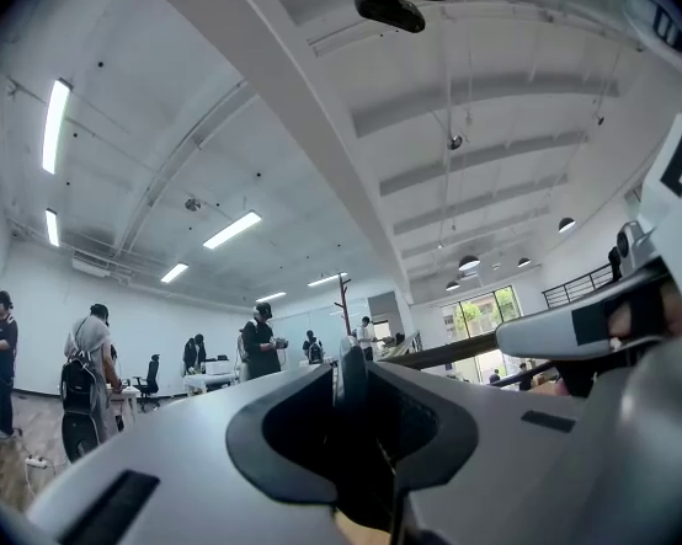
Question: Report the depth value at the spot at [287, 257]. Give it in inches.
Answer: Close to 215.6 in.

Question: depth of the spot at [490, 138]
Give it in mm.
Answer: The spot at [490, 138] sits about 2496 mm away.

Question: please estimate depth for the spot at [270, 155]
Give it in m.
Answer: It's 2.438 m away.

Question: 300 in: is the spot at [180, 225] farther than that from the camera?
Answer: no

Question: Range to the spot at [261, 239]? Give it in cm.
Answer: I'd estimate 441.5 cm.

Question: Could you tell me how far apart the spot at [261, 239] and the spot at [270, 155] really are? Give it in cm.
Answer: approx 236.3 cm

